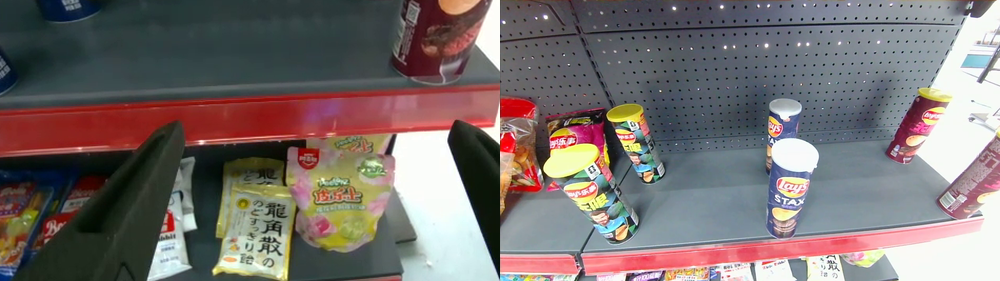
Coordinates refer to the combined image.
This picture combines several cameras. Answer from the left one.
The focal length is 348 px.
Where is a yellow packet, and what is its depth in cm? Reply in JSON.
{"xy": [257, 232], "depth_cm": 66.9}
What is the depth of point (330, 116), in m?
0.31
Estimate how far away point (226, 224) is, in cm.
68.5
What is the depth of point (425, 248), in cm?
122.1
